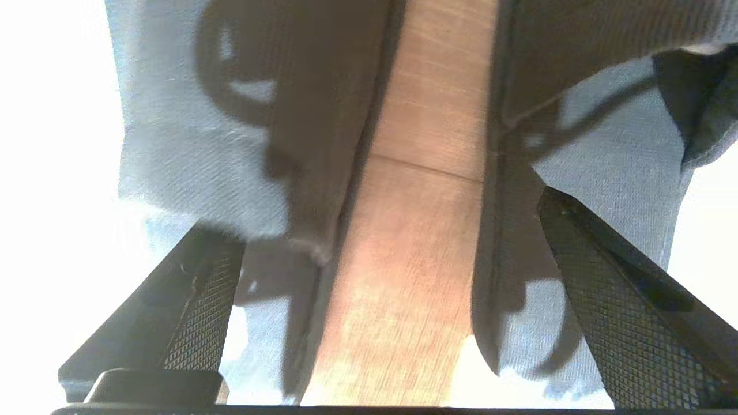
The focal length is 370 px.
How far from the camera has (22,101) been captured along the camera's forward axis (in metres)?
0.15

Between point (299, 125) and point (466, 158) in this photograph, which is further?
point (466, 158)

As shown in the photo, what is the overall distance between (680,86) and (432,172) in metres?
0.11

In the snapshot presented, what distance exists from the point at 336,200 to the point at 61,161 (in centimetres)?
11.7

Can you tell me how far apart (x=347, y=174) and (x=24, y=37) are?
13.4 centimetres

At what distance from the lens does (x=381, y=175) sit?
0.518ft

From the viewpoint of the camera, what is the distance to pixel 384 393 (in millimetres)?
189

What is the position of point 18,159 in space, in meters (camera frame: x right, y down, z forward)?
(-0.146, -0.020, 0.153)

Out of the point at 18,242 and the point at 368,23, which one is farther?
the point at 18,242

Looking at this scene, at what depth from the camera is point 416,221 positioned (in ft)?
0.54

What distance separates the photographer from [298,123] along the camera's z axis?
0.13 metres

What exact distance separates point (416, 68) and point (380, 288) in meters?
0.10

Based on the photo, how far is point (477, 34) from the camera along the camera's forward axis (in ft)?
0.47

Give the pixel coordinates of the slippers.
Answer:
(191, 144)

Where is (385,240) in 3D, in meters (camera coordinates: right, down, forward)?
(0.006, 0.014, 0.167)

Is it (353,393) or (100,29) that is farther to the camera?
(353,393)

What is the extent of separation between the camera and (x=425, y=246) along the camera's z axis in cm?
16.9

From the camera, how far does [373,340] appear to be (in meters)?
0.18
